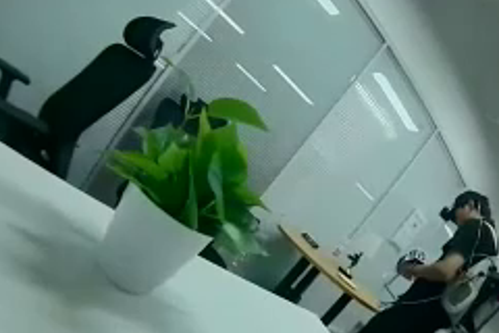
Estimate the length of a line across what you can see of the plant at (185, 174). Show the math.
Real span ≈ 12.2 cm
Edge pixels: (115, 172), (246, 176)
Span in pixels = √((246 - 115)² + (176 - 172)²) = 131 px
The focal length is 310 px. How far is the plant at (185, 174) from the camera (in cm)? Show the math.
Distance = focal length × real span / span in pixels = 310 × 12.2 / 131 = 28.9 cm
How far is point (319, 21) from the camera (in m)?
1.99
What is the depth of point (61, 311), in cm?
21.9
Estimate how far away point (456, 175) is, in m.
3.16
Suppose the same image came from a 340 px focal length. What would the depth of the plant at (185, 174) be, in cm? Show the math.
Distance = focal length × real span / span in pixels = 340 × 12.2 / 131 = 31.7 cm
